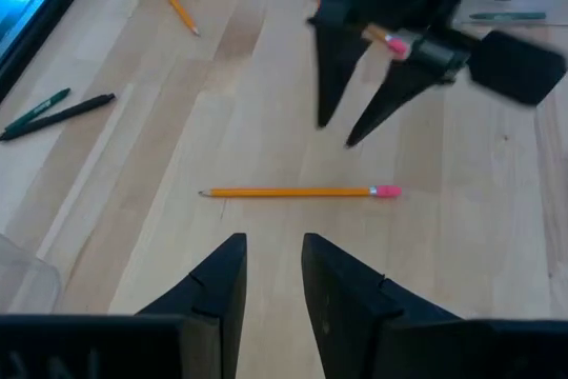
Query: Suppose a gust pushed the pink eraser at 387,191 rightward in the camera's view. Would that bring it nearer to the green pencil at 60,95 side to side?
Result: no
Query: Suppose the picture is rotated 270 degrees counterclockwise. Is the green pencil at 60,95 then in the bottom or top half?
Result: top
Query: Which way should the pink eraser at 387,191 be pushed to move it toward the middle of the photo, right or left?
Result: left
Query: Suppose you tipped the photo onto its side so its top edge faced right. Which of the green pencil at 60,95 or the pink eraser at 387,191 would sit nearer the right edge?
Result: the green pencil
